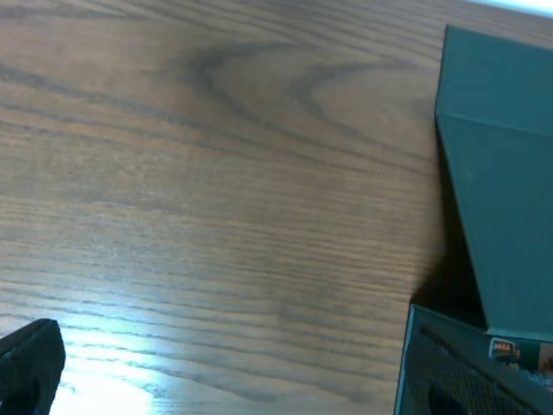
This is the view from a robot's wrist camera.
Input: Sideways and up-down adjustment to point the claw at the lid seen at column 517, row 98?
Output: Right 10 inches; up 1 inch
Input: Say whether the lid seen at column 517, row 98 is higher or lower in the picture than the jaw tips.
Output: Higher
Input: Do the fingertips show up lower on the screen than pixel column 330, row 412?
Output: No
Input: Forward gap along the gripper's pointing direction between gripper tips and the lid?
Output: 11 inches
